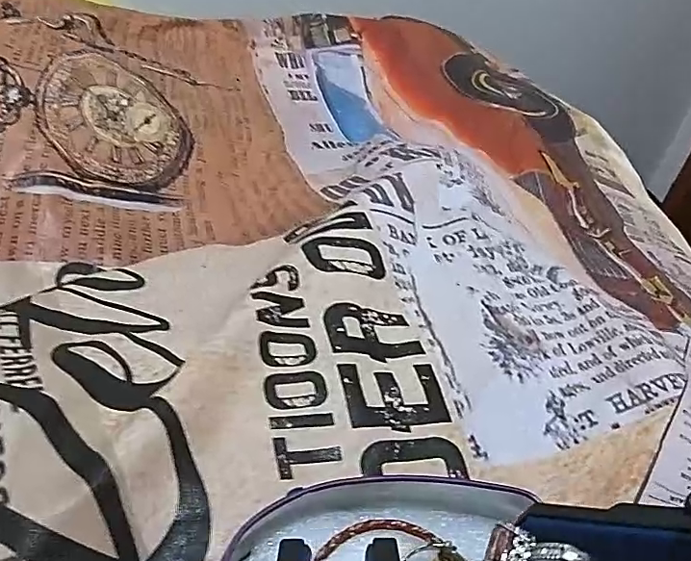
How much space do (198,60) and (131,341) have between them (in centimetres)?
42.9

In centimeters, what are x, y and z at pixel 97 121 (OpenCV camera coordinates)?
(-17.7, -12.3, 39.5)

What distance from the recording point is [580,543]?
122mm

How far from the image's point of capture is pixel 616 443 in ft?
0.71

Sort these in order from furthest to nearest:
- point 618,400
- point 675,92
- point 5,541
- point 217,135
point 675,92
point 217,135
point 618,400
point 5,541

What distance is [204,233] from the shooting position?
15.75 inches

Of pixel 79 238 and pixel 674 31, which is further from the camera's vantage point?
pixel 674 31

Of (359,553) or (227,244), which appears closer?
(359,553)

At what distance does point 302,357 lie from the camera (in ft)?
0.74

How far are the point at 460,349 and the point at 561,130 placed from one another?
45.4cm

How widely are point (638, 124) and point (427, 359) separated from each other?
203.9 centimetres

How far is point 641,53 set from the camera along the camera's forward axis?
66.00 inches

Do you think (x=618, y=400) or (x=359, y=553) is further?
(x=618, y=400)

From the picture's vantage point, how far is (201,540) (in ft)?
0.53

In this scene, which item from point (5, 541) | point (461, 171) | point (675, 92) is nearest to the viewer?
point (5, 541)

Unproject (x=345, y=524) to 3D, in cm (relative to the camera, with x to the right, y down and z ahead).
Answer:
(0.0, 6.8, 15.6)

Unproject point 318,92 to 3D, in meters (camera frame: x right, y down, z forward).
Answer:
(-0.028, -0.201, 0.609)

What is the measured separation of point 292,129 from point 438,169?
0.20 metres

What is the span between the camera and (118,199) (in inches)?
15.04

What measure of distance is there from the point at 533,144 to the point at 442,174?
9.03 inches

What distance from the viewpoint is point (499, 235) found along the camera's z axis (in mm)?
334

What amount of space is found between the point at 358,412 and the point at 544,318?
123mm

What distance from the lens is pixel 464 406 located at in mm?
229
